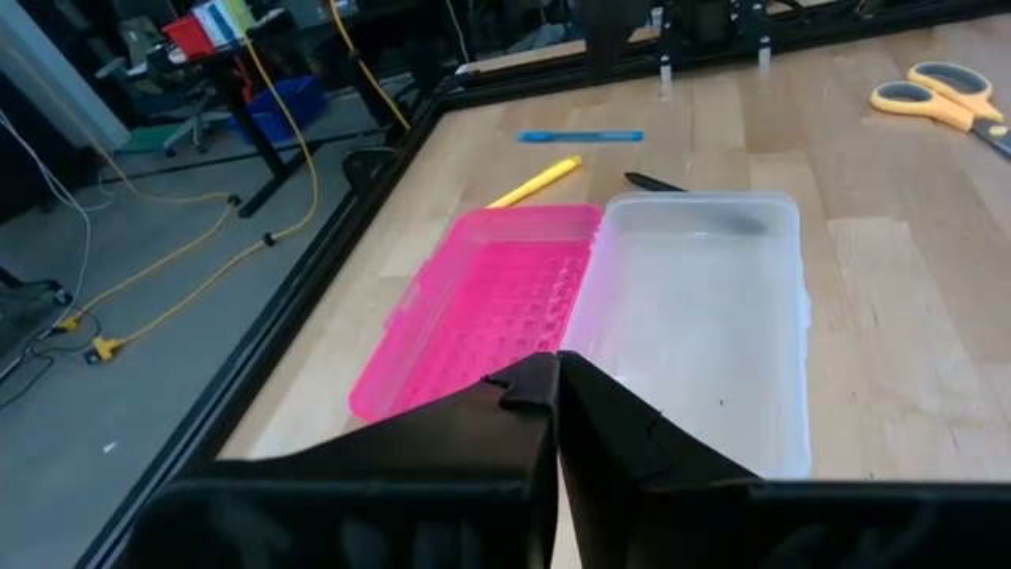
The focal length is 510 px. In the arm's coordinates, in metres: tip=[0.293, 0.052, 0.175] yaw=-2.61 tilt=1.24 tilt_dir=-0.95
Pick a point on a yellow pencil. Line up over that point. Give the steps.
Yellow pencil: at (542, 180)
Spot straight below the gripper: below the image
Gap right in the image ≈ -0.021 m
Gap up in the image ≈ 0.395 m
Image right, in the arm's axes = (cos(yaw), sin(yaw)) = (cos(-2.61), sin(-2.61)) = (-0.862, -0.507)
Image up, in the arm's axes = (-sin(yaw), cos(yaw)) = (0.507, -0.862)
Move = gap right × image right + gap up × image up = -0.021 × (-0.862, -0.507) + 0.395 × (0.507, -0.862) = (0.218, -0.330) m
Target = tip + move = (0.293, 0.052) + (0.218, -0.330) = (0.511, -0.278) m
Distance to move = √(0.218² + (-0.330)²) = 0.396 m
Lined up before the move (within 0.02 m)? 0.396 ≥ 0.02, so no
